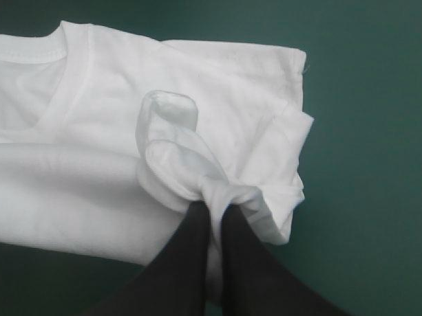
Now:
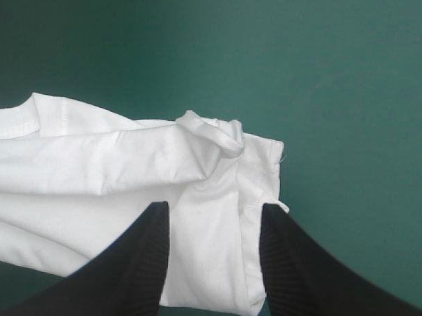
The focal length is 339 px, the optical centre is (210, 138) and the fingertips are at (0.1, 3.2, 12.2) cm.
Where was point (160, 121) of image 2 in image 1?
[186, 41]
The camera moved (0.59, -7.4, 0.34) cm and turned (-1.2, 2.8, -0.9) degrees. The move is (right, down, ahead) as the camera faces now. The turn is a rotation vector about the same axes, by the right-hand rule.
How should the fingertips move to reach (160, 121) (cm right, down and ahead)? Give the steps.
In image 1: (186, 41)
Lens distortion: small
With the camera's turn undone = (186, 41) rotated by (1.2, -2.8, 0.9) degrees = (171, 32)
Parallax in y = 32 - 121 = -89 px
Pixels from centre = 32 - 138 = -106 px
Depth = (focal length × move down - pixels from centre × move ahead) / parallax = (339 × (-7.4) - (-106) × 0.34) / (-89) = (-2508.6 - (-36.04)) / (-89) = -2472.56 / (-89) = 27.8 cm
Right of the camera = (x - centre x) × depth / focal length = (160 - 210) × 27.8 / 339 = -4.1 cm
Down from the camera = (y - centre y) × depth / focal length = (121 - 138) × 27.8 / 339 = -1.4 cm
From the fingertips = (right, down, depth) - fingertips = (-4.1, -1.4, 27.8) - (0.1, 3.2, 12.2) = (-4.2, -4.6, 15.6) cm
Between the fingers? no
